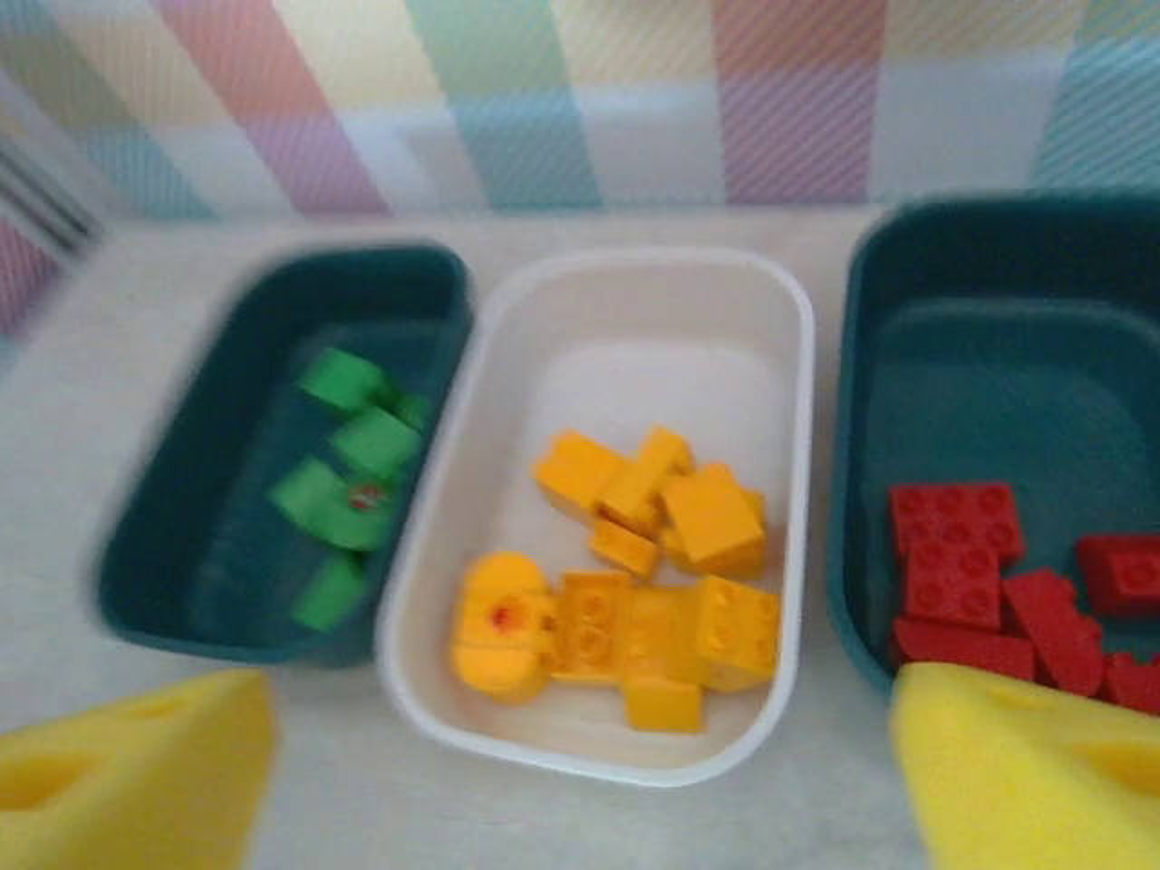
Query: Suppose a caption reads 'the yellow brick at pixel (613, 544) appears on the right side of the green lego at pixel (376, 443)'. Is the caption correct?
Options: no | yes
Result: yes
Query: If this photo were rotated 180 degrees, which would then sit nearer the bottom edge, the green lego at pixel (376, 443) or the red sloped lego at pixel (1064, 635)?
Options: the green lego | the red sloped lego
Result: the green lego
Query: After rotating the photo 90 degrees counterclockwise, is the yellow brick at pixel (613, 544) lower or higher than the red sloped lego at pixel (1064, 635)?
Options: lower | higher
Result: lower
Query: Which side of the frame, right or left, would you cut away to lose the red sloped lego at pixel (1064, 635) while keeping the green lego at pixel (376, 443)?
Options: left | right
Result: right
